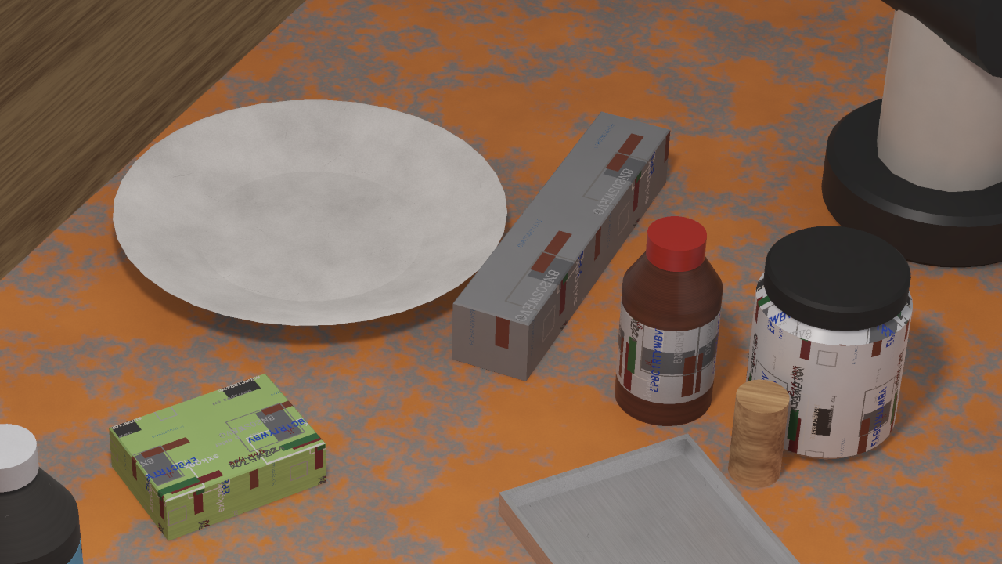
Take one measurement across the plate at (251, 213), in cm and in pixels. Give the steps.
True size ≈ 21.9 cm
Edge pixels: (113, 217), (505, 207)
Apparent size = √((505 − 113)² + (217 − 207)²) = 392 px
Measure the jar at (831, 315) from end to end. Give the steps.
True size ≈ 11.8 cm
Edge pixels: (810, 456), (845, 227)
Apparent size = √((845 − 810)² + (456 − 227)²) = 232 px
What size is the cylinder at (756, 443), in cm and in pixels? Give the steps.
True size ≈ 5.5 cm
Edge pixels: (751, 486), (764, 380)
Apparent size = √((764 − 751)² + (486 − 380)²) = 107 px
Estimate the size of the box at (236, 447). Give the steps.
True size ≈ 9.3 cm
Edge pixels: (128, 488), (306, 421)
Apparent size = √((306 − 128)² + (488 − 421)²) = 190 px
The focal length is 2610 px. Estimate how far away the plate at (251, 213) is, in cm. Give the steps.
Distance from the camera = focal length × true size / apparent size = 2610 × 21.9 / 392 = 145.8 cm
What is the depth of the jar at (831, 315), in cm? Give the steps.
Distance from the camera = focal length × true size / apparent size = 2610 × 11.8 / 232 = 132.8 cm
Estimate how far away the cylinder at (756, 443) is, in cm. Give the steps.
Distance from the camera = focal length × true size / apparent size = 2610 × 5.5 / 107 = 134.2 cm
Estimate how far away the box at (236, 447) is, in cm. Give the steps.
Distance from the camera = focal length × true size / apparent size = 2610 × 9.3 / 190 = 127.8 cm
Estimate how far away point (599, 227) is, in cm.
143.0
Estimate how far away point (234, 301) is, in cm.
140.9
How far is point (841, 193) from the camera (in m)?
1.49
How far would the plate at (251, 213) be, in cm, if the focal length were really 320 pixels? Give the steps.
Distance from the camera = focal length × true size / apparent size = 320 × 21.9 / 392 = 17.9 cm
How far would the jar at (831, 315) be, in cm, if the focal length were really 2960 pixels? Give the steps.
Distance from the camera = focal length × true size / apparent size = 2960 × 11.8 / 232 = 150.6 cm
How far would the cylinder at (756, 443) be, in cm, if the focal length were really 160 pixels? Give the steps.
Distance from the camera = focal length × true size / apparent size = 160 × 5.5 / 107 = 8.2 cm
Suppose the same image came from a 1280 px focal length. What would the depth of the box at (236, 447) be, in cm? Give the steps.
Distance from the camera = focal length × true size / apparent size = 1280 × 9.3 / 190 = 62.7 cm
